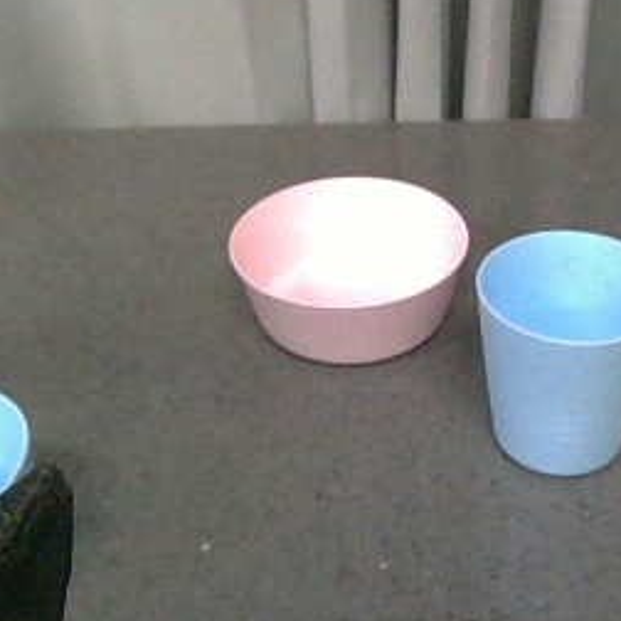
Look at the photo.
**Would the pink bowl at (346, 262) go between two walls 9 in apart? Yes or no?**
Yes

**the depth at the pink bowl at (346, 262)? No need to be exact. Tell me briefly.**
From where the picture was taken, the pink bowl at (346, 262) is about 0.55 m away.

